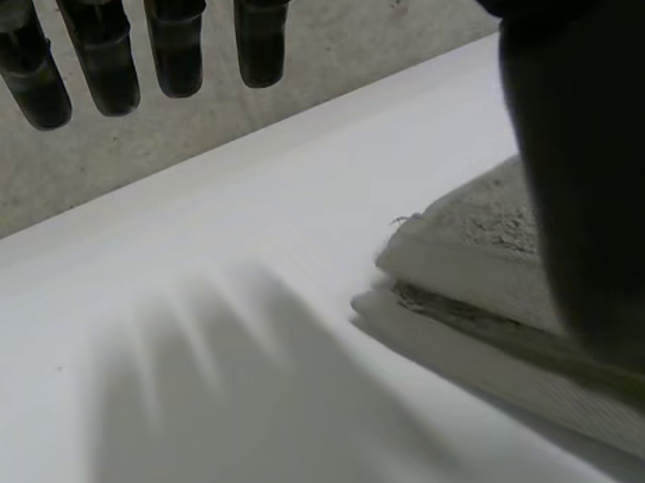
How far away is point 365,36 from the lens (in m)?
0.67

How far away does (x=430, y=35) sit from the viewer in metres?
0.70

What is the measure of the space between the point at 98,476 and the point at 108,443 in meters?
0.01

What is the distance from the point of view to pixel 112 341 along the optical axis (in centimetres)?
23.2

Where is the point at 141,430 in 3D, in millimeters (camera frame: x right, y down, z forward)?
(-60, 62, 173)

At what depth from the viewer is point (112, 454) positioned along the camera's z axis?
0.544 ft

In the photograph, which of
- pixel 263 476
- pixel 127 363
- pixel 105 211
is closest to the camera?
pixel 263 476

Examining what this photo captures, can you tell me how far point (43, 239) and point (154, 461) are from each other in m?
0.35

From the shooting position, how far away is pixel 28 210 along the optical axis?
554 mm

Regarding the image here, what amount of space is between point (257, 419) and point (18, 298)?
212 mm

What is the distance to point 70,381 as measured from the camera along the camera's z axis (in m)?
0.21

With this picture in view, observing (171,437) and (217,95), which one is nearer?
(171,437)

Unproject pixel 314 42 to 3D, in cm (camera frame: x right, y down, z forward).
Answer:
(-1.0, -22.9, 64.4)

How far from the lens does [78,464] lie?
0.17m

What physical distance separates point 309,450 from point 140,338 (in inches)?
4.36

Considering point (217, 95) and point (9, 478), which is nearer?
point (9, 478)

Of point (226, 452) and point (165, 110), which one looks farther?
point (165, 110)

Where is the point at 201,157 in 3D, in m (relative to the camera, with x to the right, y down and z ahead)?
(-0.131, -0.091, 0.589)

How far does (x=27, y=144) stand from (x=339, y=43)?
1.199ft

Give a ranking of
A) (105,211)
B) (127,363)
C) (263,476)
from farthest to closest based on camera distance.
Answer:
(105,211)
(127,363)
(263,476)

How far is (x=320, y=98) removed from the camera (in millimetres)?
664

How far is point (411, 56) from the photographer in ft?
2.30

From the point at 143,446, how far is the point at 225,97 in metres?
0.51
